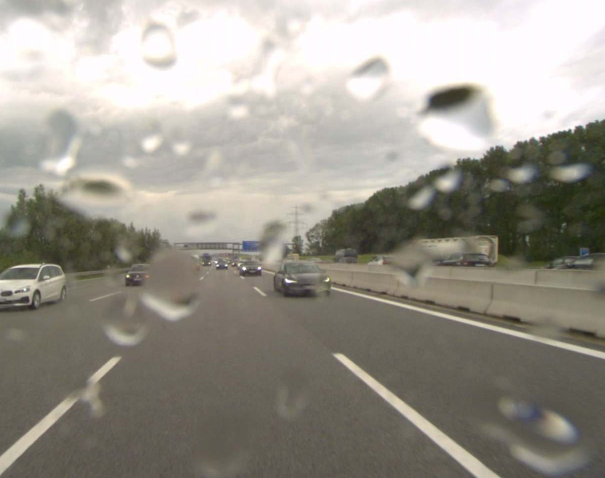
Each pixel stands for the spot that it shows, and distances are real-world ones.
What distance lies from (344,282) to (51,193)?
3621 cm

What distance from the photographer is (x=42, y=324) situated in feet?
37.9

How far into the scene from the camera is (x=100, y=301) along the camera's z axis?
1769 cm

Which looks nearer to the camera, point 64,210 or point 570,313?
point 570,313

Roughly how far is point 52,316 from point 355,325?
9366mm

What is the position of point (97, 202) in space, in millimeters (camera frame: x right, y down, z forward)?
(-27269, -4927, 56651)

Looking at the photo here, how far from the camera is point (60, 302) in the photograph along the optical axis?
58.5ft

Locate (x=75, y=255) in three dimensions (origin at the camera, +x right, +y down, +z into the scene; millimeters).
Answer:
(-24404, 1715, 45180)

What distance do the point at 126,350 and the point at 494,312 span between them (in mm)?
8710

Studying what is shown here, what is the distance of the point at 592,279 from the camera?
50.6 feet

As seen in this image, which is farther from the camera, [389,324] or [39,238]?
[39,238]

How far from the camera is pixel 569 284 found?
16265 mm

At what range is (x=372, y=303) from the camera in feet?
52.6

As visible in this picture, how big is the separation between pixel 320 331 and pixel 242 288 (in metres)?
14.7

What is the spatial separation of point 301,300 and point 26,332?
9.94m

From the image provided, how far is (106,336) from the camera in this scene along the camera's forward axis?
9435 mm

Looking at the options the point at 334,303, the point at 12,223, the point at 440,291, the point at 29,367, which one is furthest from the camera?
the point at 12,223

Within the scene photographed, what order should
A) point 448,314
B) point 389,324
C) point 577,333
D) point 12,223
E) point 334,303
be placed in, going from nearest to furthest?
point 577,333 → point 389,324 → point 448,314 → point 334,303 → point 12,223

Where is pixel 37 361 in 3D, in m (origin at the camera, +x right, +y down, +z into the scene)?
(-4.51, 2.08, 6.96)

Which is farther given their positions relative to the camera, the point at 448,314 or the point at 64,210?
the point at 64,210

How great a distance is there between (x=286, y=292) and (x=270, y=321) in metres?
9.44

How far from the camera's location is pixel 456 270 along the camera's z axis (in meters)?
23.2

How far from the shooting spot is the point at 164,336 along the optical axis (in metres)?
9.52
